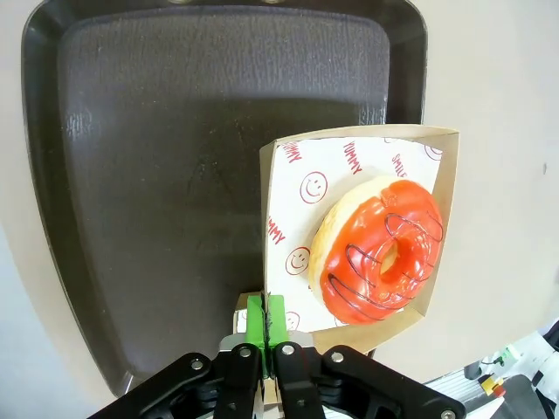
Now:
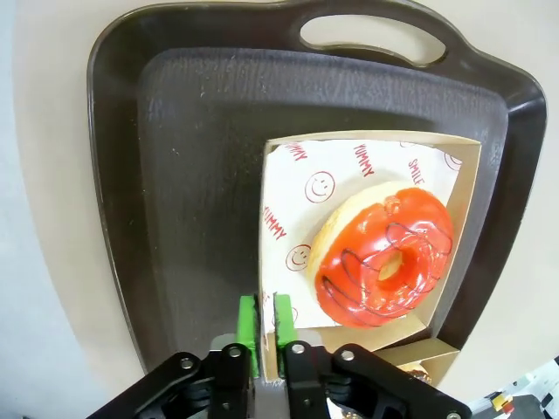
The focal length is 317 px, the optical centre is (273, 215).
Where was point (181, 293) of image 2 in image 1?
[93, 221]
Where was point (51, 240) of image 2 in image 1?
out of view
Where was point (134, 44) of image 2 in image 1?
[52, 20]
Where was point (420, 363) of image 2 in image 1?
hidden
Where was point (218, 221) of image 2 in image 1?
[116, 149]
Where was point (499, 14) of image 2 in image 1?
out of view
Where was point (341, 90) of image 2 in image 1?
[206, 32]
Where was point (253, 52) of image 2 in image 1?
[134, 14]
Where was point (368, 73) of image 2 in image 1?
[229, 16]
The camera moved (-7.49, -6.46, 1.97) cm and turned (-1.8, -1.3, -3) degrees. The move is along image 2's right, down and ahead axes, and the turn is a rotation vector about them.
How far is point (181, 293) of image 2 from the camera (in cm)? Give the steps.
Match in image 1: (93, 221)
Lens distortion: too large to triangulate
Depth by eye ≈ 20.9 cm
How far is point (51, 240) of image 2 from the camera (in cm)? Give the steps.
Match in image 1: out of view, so can't triangulate
Depth by eye ≈ 17.7 cm
